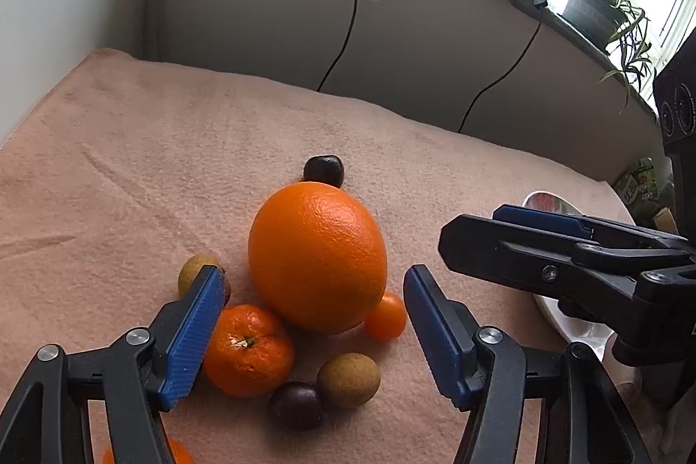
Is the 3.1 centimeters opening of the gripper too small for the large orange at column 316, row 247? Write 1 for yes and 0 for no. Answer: 1
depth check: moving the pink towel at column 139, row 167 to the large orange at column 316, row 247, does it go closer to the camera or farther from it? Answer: closer
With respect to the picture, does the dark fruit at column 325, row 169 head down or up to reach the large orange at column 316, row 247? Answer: down
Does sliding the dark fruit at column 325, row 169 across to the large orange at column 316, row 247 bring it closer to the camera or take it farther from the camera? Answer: closer
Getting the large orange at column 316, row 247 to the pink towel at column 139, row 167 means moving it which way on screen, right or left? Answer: left
